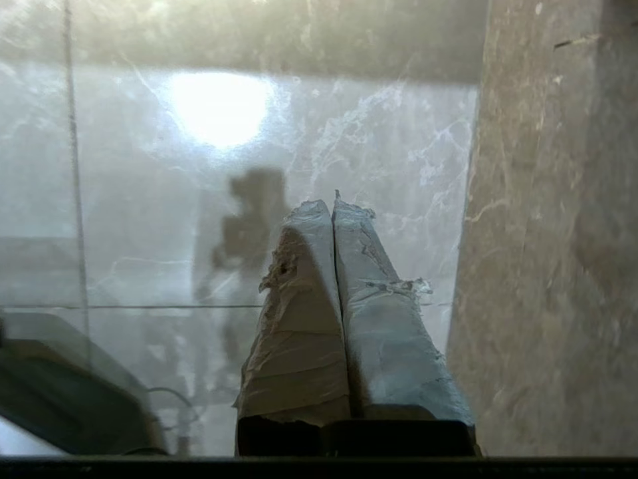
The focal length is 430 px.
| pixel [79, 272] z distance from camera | 59.2 centimeters |
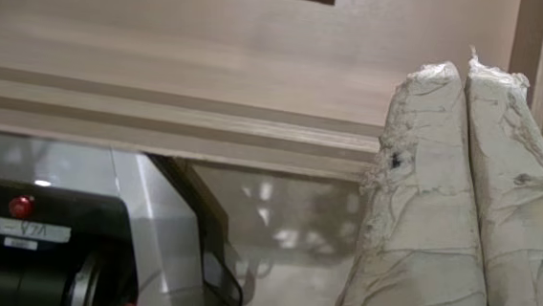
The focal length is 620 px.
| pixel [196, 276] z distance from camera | 88.7 centimeters |
